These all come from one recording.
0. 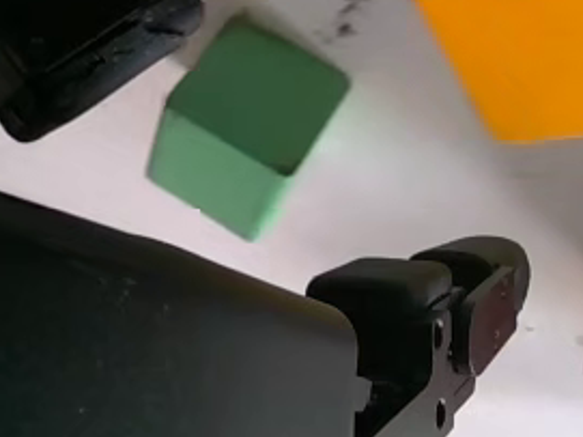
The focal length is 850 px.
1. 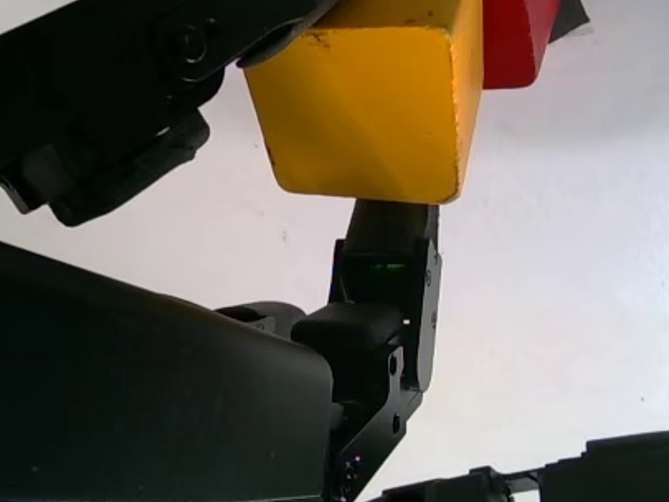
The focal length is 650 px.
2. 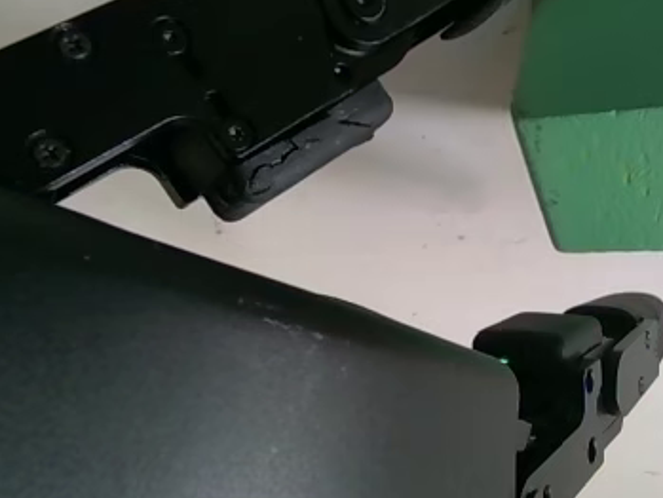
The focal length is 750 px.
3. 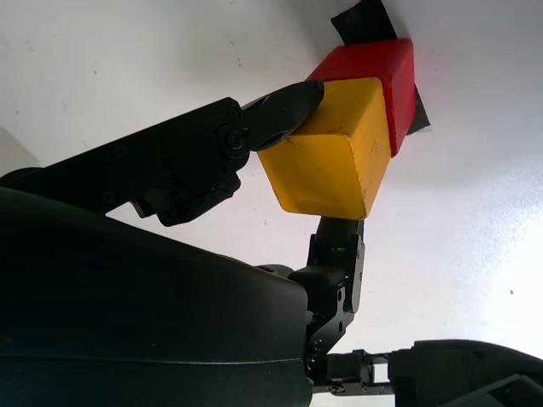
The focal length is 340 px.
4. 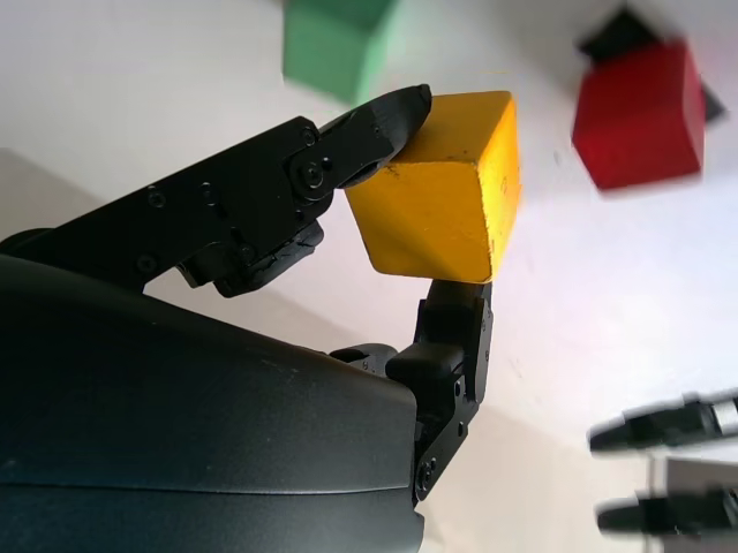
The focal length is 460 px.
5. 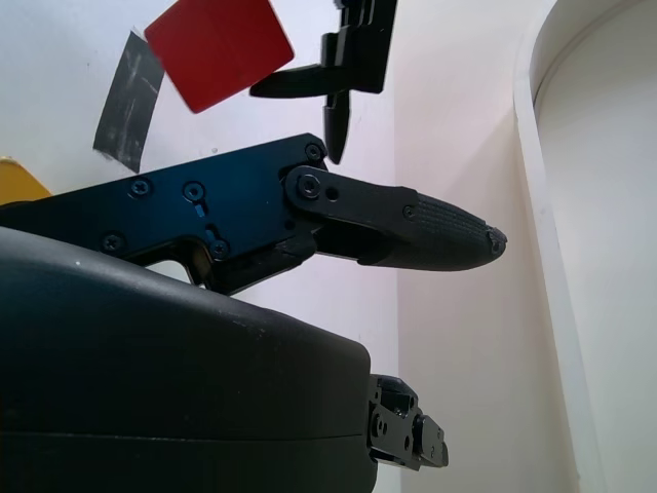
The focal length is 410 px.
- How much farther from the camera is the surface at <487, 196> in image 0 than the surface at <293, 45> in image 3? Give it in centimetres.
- 7.6 centimetres
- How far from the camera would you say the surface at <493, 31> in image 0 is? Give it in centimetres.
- 17.5 centimetres
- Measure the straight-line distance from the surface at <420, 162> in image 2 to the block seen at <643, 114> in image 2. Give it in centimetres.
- 11.0 centimetres
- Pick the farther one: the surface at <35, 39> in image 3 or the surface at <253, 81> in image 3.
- the surface at <35, 39> in image 3
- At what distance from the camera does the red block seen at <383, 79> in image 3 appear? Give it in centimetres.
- 15.3 centimetres
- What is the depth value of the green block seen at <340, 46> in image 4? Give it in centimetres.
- 21.8 centimetres
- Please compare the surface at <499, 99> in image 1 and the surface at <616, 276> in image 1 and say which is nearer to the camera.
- the surface at <499, 99> in image 1
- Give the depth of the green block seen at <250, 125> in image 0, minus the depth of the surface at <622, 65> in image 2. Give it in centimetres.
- 11.7 centimetres
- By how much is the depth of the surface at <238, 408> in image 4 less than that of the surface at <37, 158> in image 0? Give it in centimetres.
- 36.0 centimetres
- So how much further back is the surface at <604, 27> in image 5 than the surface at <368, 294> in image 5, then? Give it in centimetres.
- 34.7 centimetres
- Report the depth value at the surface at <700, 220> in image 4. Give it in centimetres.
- 29.6 centimetres
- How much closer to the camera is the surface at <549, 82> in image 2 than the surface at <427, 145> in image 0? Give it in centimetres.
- 13.6 centimetres
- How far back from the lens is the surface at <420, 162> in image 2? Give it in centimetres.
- 24.1 centimetres
